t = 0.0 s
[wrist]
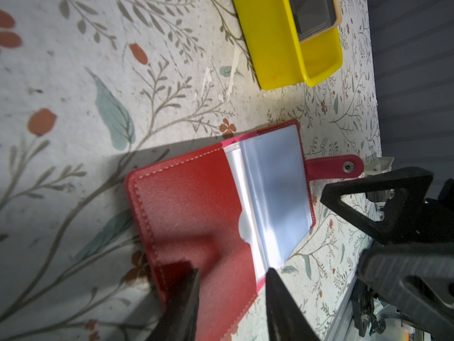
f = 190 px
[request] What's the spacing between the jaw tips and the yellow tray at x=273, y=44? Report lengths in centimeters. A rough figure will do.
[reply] 14 centimeters.
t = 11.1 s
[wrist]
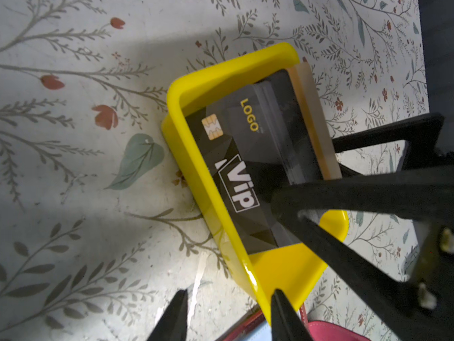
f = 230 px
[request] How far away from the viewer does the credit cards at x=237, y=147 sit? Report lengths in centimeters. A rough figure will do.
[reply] 12 centimeters.
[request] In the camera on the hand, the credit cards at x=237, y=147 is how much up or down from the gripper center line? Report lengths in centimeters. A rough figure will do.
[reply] Up 5 centimeters.
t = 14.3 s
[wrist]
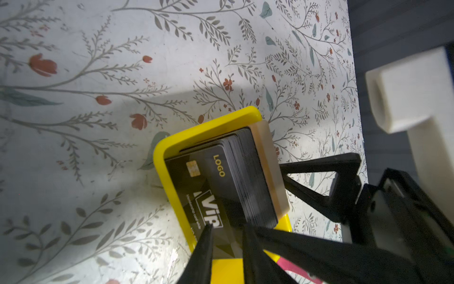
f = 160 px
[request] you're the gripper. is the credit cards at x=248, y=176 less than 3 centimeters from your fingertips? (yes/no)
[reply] No.
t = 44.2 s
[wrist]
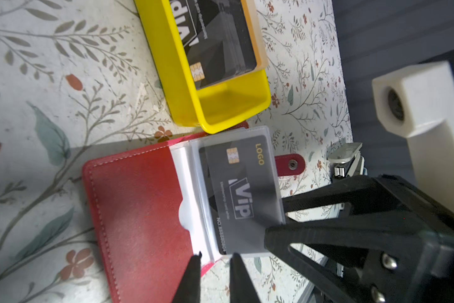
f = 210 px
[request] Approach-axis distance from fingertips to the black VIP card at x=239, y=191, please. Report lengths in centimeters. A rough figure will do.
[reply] 7 centimeters.
